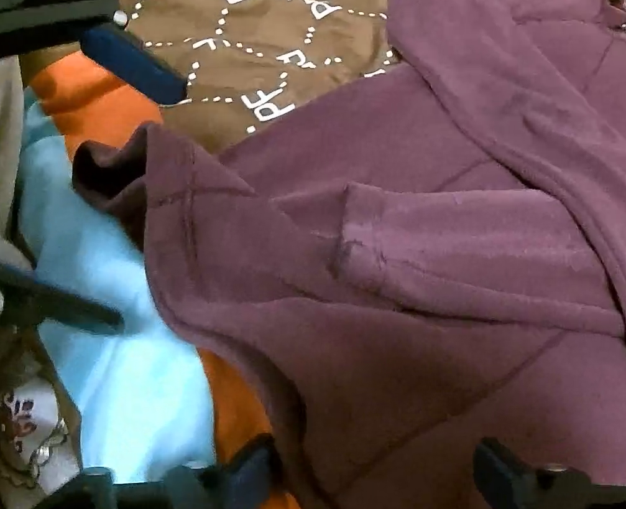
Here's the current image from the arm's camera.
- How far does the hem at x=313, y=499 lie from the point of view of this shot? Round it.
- ~13 centimetres
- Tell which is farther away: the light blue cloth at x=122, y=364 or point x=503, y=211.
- point x=503, y=211
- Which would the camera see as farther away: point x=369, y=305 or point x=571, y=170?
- point x=571, y=170
